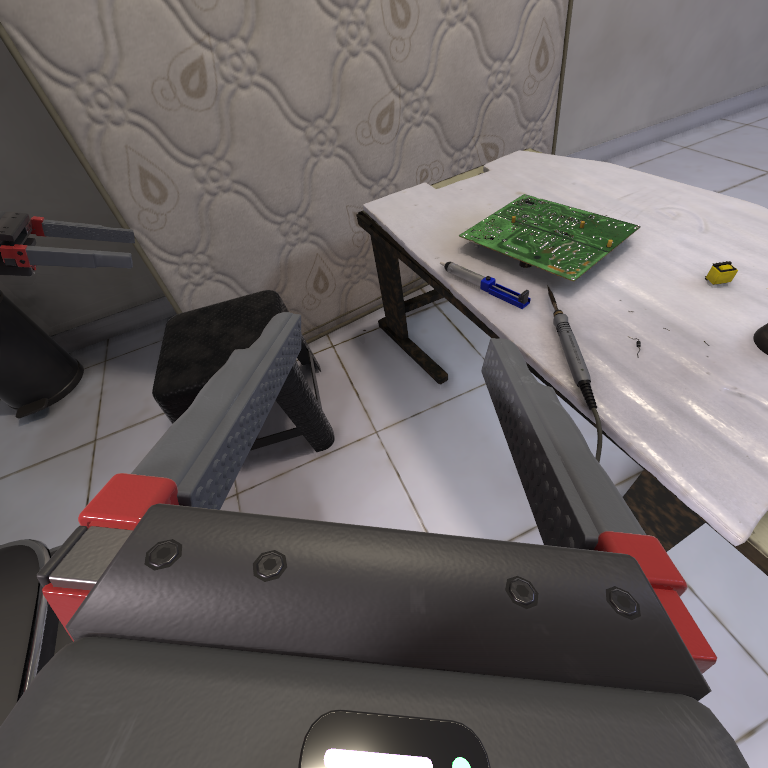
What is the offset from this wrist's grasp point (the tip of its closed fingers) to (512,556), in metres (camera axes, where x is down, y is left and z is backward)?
(0.045, -0.016, 0.106)

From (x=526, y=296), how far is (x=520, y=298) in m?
0.010

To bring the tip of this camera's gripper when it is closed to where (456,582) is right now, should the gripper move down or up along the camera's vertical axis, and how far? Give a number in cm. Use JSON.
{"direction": "down", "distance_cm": 4.7}

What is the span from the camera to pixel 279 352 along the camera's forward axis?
0.133 m

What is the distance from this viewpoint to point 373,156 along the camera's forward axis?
3.646 ft

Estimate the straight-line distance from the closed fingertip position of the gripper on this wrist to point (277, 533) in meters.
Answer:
0.117

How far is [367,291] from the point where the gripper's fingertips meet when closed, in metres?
1.216

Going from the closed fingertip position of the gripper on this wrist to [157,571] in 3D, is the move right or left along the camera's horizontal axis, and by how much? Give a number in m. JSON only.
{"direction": "left", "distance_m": 0.036}

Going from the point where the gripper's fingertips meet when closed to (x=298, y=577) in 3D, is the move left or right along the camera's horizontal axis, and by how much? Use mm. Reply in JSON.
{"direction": "left", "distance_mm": 17}

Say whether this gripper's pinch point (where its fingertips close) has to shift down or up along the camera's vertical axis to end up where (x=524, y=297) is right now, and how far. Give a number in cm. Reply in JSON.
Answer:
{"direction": "up", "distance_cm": 12.1}

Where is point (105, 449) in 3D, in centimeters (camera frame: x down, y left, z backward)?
(20.0, 85.1, -116.3)

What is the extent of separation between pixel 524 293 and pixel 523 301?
0.046ft

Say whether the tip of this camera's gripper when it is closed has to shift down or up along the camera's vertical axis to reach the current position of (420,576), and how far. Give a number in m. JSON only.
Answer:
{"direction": "down", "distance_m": 0.046}

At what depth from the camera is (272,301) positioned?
96.5 cm

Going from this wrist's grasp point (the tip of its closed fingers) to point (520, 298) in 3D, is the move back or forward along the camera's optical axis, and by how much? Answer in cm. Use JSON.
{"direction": "forward", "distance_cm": 44.8}

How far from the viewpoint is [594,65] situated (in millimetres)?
1581

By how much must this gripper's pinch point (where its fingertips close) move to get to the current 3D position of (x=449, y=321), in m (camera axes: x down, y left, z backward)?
(-0.197, -0.221, -1.143)

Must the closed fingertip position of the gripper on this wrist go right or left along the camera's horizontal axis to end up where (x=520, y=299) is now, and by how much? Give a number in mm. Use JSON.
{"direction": "right", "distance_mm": 216}

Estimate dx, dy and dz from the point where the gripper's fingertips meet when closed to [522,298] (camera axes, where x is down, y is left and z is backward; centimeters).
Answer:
(-12.0, -21.8, -44.5)

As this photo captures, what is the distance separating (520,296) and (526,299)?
0.016m
